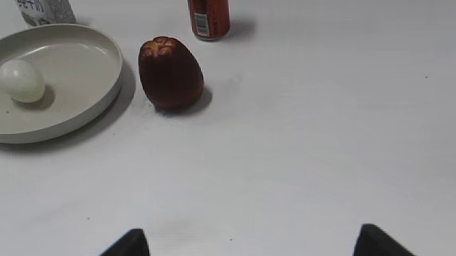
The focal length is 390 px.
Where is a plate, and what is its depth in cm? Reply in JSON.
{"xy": [88, 88], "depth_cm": 47.8}
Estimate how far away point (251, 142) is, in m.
0.41
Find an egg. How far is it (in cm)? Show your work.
Position in the image: (21, 80)
Edges: (23, 59), (23, 102)
Size in the image = 102 − 59 = 43 px
Physical size ≈ 4.8 cm
Depth = focal length × physical size ÷ size in the image = 390 × 4.8 ÷ 43 = 43.5 cm
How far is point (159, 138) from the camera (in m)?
0.43
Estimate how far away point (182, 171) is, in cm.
39.7
